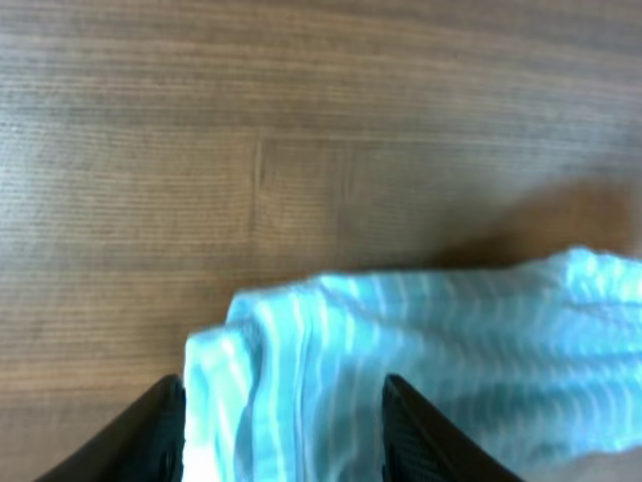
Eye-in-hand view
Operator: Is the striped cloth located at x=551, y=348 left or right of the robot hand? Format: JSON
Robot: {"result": "right"}
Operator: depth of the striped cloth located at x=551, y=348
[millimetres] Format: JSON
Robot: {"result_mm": 199}
